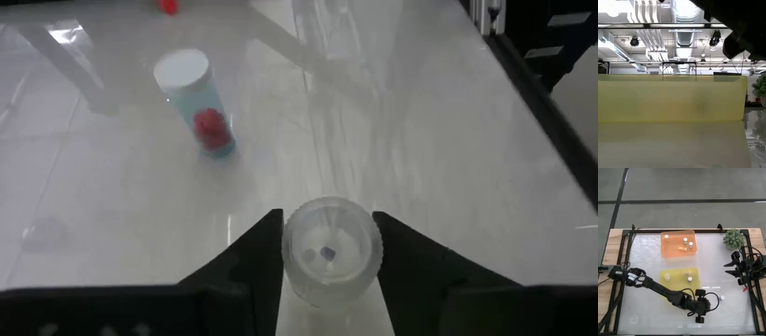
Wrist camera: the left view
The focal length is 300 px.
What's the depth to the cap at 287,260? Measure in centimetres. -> 9.2 centimetres.
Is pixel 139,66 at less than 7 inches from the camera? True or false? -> False.
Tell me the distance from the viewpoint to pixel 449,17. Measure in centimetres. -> 23.0 centimetres.
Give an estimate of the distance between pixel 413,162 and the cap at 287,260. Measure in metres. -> 0.104 metres.
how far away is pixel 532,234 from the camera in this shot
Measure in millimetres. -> 146 millimetres.
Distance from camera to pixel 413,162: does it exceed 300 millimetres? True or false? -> False.
